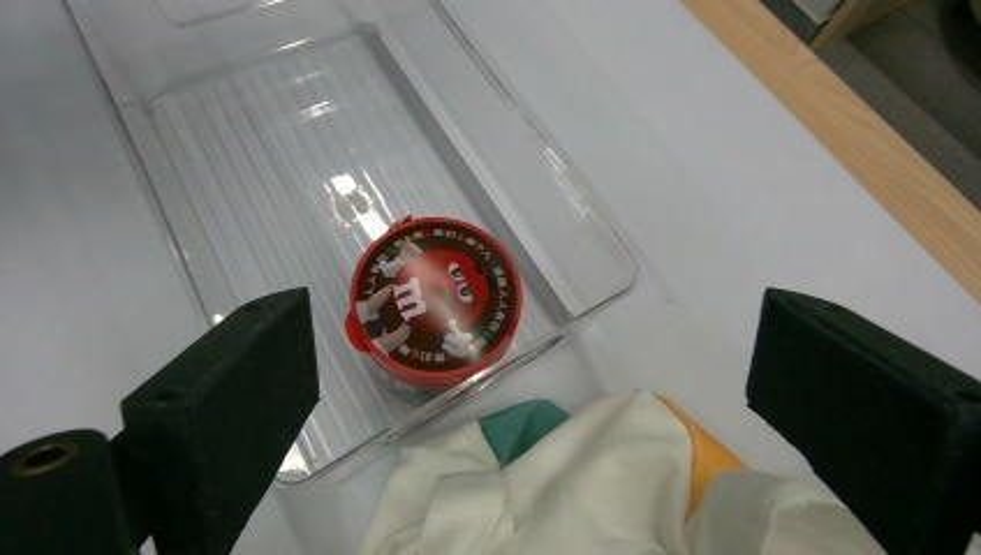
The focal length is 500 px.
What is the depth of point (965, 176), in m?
1.188
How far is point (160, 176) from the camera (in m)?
0.275
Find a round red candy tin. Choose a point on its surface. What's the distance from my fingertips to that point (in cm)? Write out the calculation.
Where the fingertips would meet: at (529, 306), depth: about 11.2 cm
Round red candy tin: at (433, 315), depth: about 18.1 cm
Ahead = object depth - fingertip depth = 18.1 - 11.2 = 6.9 cm
Right of the fingertips: about -2.9 cm
Down from the fingertips: about 0.7 cm
Distance = sqrt(ahead^2 + right^2 + down^2) = sqrt(6.9^2 + (-2.9)^2 + 0.7^2) = 7.5 cm
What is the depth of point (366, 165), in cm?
29.4
